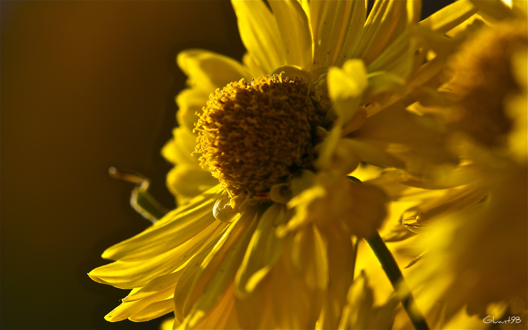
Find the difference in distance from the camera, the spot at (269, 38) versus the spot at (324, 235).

1.0 in

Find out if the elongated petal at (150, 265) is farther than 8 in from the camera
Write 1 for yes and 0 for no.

0

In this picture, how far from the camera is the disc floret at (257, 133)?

3.4 in

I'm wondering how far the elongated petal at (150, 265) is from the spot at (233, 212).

0.6 in

